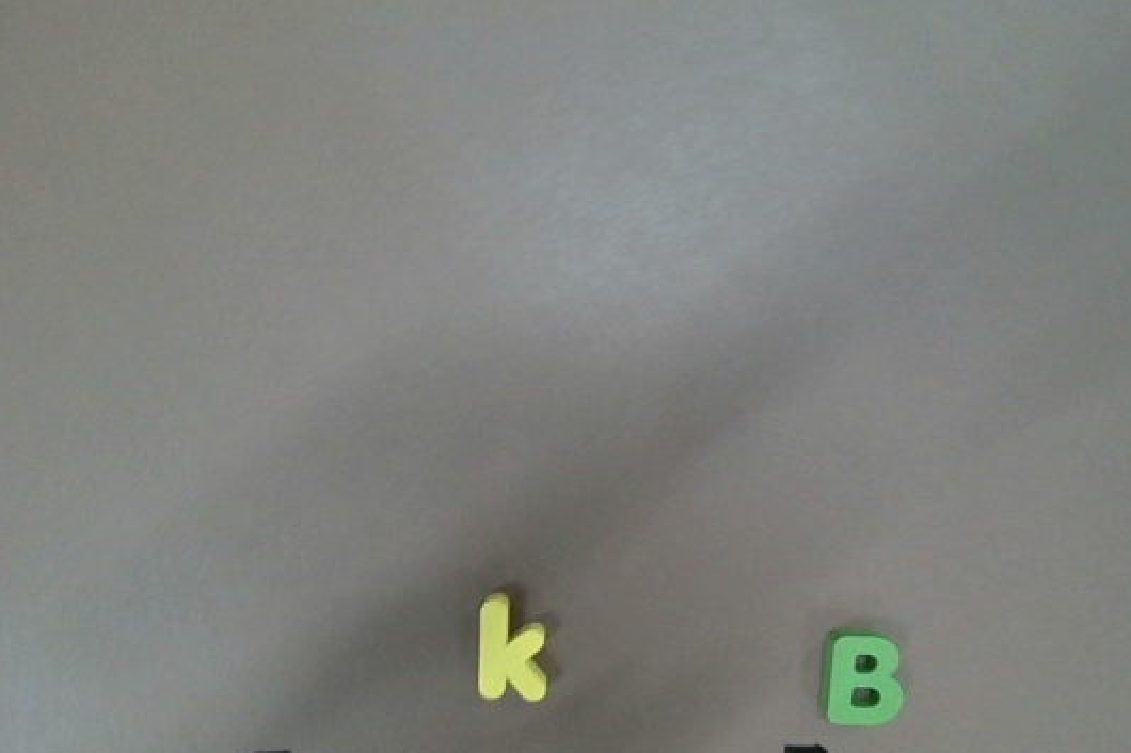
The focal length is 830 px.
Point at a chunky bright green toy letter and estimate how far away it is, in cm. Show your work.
Pixel: (863, 696)
Endpoints: (864, 632), (864, 724)
Apparent span = 724 - 632 = 92 px
Physical span ≈ 3.1 cm
Depth = focal length * physical span / apparent span = 830 * 3.1 / 92 = 28.0 cm
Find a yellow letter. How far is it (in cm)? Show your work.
Pixel: (508, 653)
Endpoints: (479, 647), (543, 647)
Apparent span = 543 - 479 = 64 px
Physical span ≈ 2.1 cm
Depth = focal length * physical span / apparent span = 830 * 2.1 / 64 = 27.2 cm
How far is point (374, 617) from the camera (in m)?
0.271
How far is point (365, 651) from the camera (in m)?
0.273
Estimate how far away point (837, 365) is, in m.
0.262
